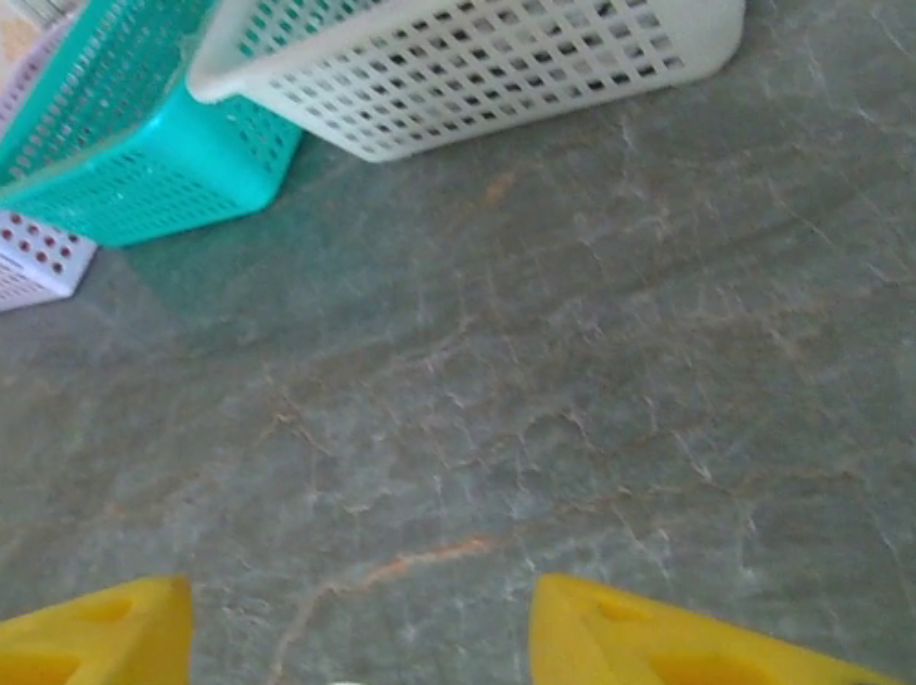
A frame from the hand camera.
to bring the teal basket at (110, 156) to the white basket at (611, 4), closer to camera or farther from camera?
closer

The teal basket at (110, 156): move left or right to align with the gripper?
right

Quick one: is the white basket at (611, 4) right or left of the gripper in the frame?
right

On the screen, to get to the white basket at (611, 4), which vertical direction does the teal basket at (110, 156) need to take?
up

